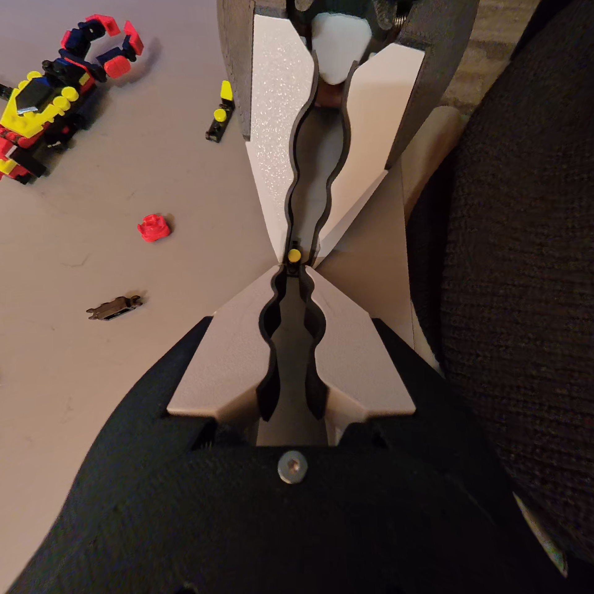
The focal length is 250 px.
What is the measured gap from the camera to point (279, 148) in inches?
4.43

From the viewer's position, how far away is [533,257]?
12.0cm

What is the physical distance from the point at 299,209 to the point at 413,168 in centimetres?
13.6

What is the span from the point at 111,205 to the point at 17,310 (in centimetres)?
7.9

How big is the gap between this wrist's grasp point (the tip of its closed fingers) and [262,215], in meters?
0.045

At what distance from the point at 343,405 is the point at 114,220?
0.172 metres

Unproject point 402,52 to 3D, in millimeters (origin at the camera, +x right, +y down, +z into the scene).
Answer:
(40, -92, 93)

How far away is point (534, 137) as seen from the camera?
0.451ft

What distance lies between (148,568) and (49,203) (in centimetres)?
20.2

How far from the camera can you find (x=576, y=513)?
0.313ft

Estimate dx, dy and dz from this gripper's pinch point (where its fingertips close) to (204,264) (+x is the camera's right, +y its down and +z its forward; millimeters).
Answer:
(-57, -6, 0)

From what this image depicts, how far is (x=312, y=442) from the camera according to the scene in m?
0.135

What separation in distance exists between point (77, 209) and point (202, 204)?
0.076m

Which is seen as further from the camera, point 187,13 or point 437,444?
point 187,13

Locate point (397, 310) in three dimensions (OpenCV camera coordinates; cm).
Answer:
(6.2, 0.8, 15.3)

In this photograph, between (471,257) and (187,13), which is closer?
(471,257)

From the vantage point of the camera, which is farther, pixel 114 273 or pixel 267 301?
pixel 114 273

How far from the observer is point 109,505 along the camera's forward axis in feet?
0.157

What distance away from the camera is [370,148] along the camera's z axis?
110 millimetres

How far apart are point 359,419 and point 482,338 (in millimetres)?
95

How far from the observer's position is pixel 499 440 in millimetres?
115

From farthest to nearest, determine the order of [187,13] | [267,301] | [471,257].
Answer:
[187,13] → [471,257] → [267,301]

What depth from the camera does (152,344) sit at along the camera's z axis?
141mm

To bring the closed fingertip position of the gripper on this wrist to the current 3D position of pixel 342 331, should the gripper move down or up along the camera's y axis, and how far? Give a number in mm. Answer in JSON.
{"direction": "down", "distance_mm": 27}

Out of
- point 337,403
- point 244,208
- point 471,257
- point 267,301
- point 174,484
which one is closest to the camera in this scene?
point 174,484

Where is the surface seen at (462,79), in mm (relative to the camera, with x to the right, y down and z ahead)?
(741, -973, 1113)

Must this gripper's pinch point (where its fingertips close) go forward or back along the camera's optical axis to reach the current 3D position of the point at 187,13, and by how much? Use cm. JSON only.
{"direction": "forward", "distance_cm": 3.9}
